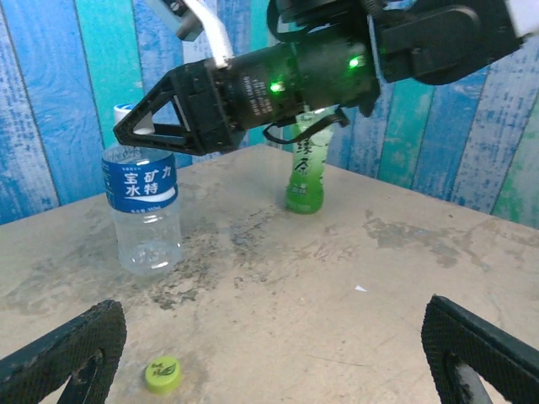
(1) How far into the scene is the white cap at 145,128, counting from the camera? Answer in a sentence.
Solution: By my estimate, the white cap at 145,128 is 27.1 cm from the camera.
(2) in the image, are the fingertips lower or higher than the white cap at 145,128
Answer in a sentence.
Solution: In the image, the fingertips appear lower than the white cap at 145,128.
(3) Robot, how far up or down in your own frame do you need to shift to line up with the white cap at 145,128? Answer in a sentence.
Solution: In the eye-in-hand camera, the up/down gap between the gripper's aim and the white cap at 145,128 is 0.4 cm up.
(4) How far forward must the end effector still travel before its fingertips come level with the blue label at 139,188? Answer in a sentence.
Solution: Depth-wise, along the approach, the blue label at 139,188 lies in front of the fingers by 18.1 cm.
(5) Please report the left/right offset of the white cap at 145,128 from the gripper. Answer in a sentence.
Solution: Measured left/right from the fingertips, the white cap at 145,128 sits 10.6 cm left.
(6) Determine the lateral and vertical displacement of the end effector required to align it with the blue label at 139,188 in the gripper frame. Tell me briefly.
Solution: The gripper should go 11.3 cm left and 4.3 cm down.
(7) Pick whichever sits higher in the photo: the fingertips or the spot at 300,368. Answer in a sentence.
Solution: In the photo, the fingertips appear higher than the spot at 300,368.
